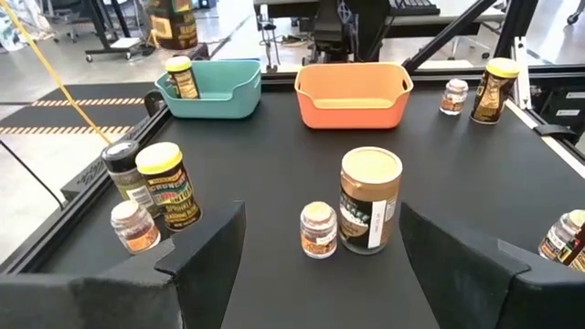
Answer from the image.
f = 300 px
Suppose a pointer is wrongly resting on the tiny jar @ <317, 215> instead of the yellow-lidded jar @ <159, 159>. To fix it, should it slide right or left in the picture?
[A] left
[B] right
[A] left
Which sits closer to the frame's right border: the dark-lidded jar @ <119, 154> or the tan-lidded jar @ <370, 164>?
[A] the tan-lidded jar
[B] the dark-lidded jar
[A] the tan-lidded jar
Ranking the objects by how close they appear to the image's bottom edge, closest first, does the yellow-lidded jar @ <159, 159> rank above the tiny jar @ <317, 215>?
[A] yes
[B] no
[B] no
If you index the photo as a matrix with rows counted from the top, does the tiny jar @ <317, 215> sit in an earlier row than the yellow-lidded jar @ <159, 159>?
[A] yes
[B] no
[B] no
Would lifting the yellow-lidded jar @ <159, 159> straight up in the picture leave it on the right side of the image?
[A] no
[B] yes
[A] no
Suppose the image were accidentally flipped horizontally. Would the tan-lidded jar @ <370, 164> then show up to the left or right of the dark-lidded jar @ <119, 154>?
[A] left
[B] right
[A] left
